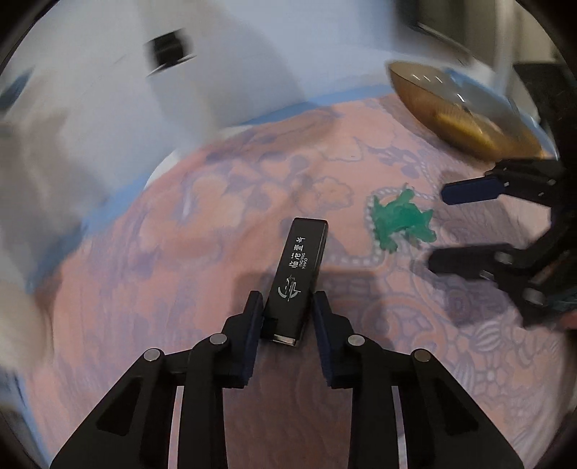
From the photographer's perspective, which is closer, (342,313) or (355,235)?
(342,313)

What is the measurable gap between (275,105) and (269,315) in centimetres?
29.7

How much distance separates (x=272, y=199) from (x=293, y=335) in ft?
0.303

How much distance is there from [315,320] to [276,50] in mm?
319

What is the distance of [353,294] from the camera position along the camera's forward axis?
0.127m

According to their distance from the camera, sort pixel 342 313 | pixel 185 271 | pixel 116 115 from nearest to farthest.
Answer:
pixel 342 313, pixel 185 271, pixel 116 115

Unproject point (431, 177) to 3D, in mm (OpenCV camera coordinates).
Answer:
(144, -63, 179)

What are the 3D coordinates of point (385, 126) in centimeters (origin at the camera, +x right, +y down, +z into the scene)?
(12.2, -14.1, 22.8)

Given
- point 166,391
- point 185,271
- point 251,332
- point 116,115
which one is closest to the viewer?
point 166,391

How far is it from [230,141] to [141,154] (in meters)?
0.129

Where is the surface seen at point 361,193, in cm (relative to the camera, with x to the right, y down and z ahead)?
(6.2, -3.8, 17.1)

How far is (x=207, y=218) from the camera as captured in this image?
0.489 ft

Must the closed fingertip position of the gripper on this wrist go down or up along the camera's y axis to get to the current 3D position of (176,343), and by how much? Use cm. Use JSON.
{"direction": "down", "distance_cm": 2.9}

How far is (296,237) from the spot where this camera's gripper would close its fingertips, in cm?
3.8

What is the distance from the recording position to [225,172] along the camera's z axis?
0.557 ft

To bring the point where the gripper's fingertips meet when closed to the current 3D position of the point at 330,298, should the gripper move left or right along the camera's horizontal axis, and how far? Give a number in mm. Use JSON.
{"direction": "right", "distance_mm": 27}

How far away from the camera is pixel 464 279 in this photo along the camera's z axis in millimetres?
122

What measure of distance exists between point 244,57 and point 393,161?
221 mm

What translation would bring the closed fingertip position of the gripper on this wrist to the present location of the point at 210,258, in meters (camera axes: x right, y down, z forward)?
(-0.051, -0.023, 0.013)

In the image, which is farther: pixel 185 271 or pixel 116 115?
pixel 116 115

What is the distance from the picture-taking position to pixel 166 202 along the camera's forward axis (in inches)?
6.28

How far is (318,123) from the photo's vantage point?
219 millimetres

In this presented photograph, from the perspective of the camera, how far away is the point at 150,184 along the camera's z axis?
0.177m

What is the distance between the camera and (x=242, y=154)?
0.182 metres

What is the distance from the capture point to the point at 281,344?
0.114 metres

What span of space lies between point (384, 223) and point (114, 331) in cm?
21.8

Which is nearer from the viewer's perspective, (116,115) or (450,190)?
(450,190)
